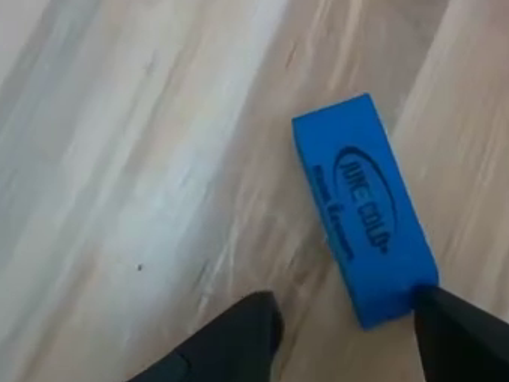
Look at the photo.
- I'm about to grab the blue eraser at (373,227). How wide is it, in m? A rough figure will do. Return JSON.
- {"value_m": 0.02}
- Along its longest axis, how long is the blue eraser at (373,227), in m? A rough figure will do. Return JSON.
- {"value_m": 0.05}
